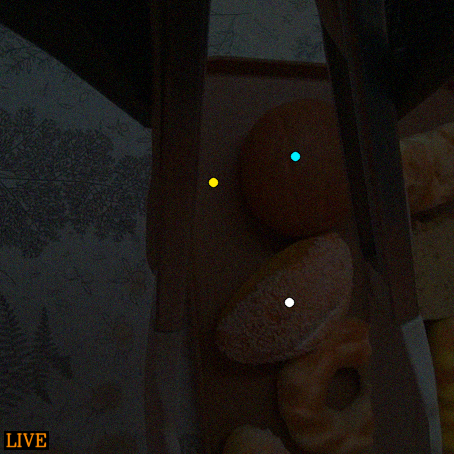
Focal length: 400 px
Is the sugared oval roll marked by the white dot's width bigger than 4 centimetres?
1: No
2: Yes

2

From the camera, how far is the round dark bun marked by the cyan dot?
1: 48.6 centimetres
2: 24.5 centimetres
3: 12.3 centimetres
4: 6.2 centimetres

2

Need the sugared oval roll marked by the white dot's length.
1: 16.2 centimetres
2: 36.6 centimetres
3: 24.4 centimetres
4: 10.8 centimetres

4

